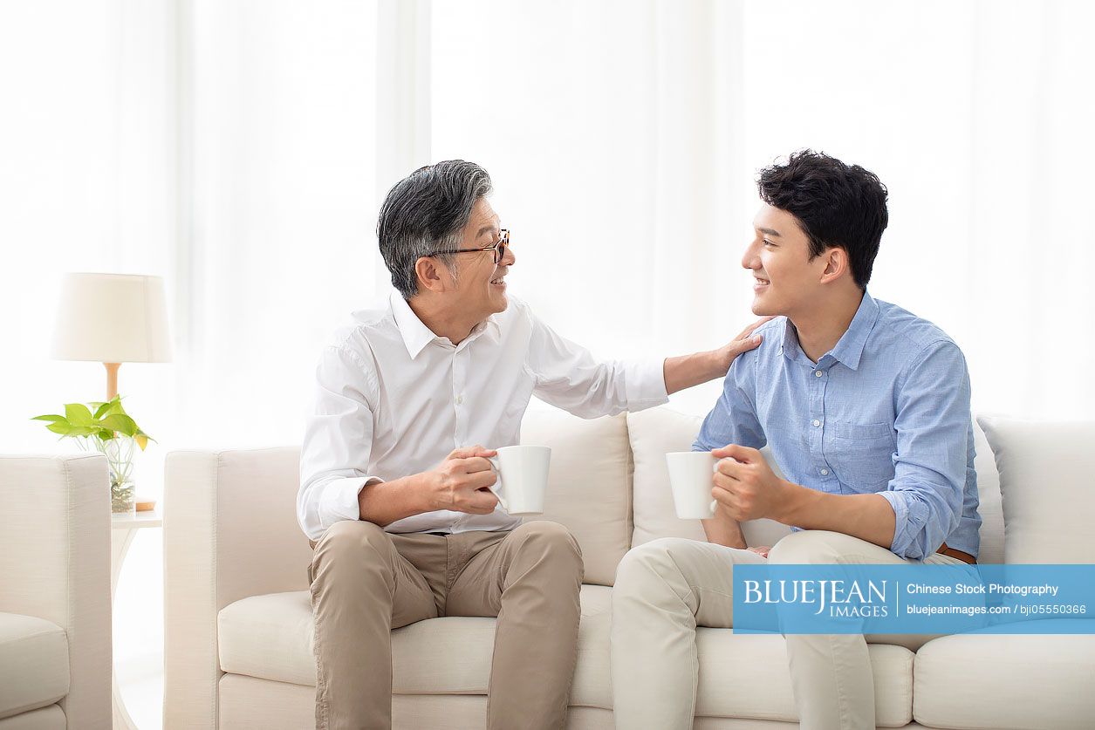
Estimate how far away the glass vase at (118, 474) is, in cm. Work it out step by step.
Edges: (92, 435), (128, 512)
Physical size ≈ 23.0 cm
Size in pixels = √((128 − 92)² + (512 − 435)²) = 85 px
Focal length ≈ 920 px
Depth = focal length × physical size / size in pixels = 920 × 23.0 / 85 = 248.9 cm
